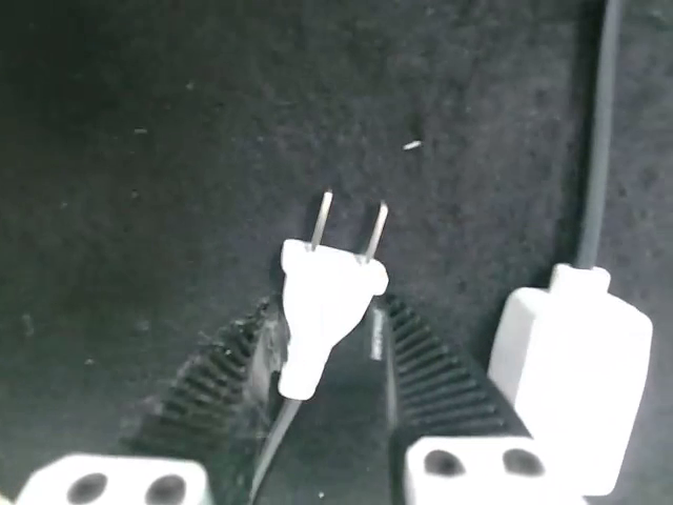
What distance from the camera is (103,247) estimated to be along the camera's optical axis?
11.0 cm

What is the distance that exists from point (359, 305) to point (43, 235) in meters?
0.073

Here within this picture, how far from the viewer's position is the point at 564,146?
106 mm

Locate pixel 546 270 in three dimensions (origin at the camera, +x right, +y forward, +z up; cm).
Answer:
(5.3, 11.7, -0.6)

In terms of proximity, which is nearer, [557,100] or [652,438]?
[557,100]

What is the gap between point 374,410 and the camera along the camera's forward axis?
5.07 inches

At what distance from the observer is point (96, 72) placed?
0.097m

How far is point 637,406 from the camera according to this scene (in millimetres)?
134

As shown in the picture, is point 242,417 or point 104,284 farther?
point 104,284

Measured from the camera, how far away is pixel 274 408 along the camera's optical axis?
128mm

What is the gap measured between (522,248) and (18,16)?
0.387ft

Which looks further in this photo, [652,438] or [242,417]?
[652,438]

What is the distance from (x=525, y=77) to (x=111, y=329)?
0.111 metres

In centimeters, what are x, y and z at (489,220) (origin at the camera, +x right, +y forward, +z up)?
(3.7, 11.2, 0.6)

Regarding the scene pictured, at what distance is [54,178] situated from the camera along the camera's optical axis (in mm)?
104

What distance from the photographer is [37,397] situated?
123mm

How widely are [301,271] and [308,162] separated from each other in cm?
2.5

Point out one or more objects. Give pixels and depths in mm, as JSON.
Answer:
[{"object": "white two-prong plug", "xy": [321, 289], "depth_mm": 111}, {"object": "white outlet block", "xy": [568, 389], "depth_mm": 109}]
